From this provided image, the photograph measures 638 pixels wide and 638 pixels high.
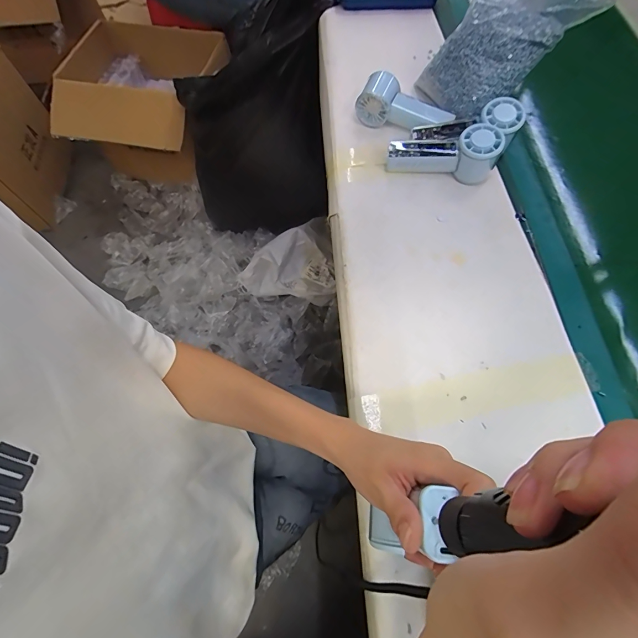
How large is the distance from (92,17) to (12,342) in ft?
5.81

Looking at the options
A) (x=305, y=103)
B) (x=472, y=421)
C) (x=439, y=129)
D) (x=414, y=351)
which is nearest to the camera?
(x=472, y=421)

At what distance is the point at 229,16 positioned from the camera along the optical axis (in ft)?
3.59

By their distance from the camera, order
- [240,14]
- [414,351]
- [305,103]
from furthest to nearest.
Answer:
[240,14], [305,103], [414,351]

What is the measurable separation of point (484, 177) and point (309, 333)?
0.80m

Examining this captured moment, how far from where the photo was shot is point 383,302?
43.9cm

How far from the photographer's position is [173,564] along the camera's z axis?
33.7cm

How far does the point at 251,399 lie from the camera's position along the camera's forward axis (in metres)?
0.34

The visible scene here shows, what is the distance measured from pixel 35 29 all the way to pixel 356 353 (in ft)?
6.00

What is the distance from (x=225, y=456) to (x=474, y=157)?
0.50 meters

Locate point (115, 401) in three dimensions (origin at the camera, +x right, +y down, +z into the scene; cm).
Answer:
(-17.6, 7.1, 29.7)

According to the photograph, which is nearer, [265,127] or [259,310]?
[265,127]

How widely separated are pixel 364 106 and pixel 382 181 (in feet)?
0.41

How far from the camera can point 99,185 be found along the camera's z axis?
4.442 feet

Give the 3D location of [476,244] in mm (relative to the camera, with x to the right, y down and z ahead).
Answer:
(211, -100, 461)

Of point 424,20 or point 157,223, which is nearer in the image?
point 424,20

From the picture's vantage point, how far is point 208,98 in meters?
0.93

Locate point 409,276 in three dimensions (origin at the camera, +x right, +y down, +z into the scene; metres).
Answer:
(0.120, -0.057, 0.456)

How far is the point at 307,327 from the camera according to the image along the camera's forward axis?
1166 millimetres

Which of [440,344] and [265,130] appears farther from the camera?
[265,130]

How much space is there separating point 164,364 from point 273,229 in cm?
87.2

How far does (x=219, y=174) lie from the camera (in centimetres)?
110.4

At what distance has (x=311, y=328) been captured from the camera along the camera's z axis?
3.845 feet
